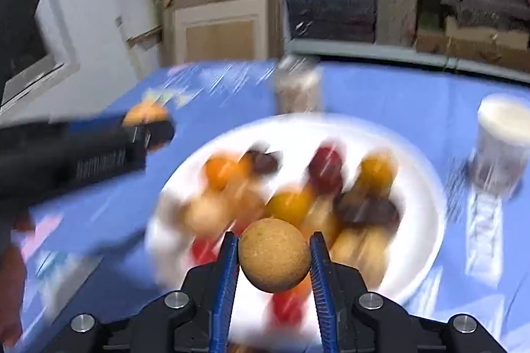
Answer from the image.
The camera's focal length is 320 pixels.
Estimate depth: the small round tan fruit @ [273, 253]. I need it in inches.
4.3 inches.
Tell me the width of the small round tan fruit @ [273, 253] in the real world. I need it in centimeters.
Just about 2.6 centimeters.
